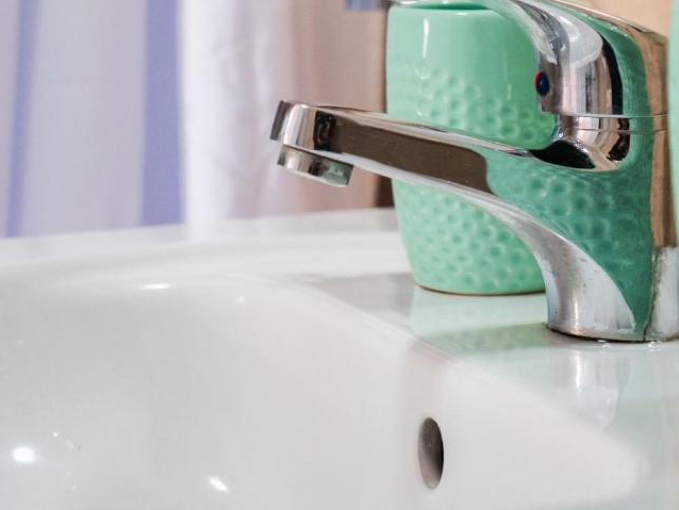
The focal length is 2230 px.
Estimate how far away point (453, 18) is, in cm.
72.0
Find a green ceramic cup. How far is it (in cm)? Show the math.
Position in the image: (473, 103)
Edges: (452, 2), (473, 292)
Apparent span = sqrt((473 - 452)^2 + (292 - 2)^2) = 291 px
Real span ≈ 9.4 cm
Distance from the camera = focal length * real span / apparent span = 2230 * 9.4 / 291 = 72.0 cm
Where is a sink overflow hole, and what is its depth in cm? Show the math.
Position in the image: (431, 453)
Edges: (430, 416), (432, 489)
Apparent span = sqrt((432 - 430)^2 + (489 - 416)^2) = 73 px
Real span ≈ 2.2 cm
Distance from the camera = focal length * real span / apparent span = 2230 * 2.2 / 73 = 67.2 cm
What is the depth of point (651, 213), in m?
0.673
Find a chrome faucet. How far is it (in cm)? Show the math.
Position in the image: (551, 182)
Edges: (284, 101), (676, 241)
Apparent span = sqrt((676 - 284)^2 + (241 - 101)^2) = 416 px
Real span ≈ 12.4 cm
Distance from the camera = focal length * real span / apparent span = 2230 * 12.4 / 416 = 66.5 cm
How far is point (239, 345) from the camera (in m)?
0.752
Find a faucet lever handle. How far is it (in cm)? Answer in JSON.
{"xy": [568, 49], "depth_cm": 66.5}
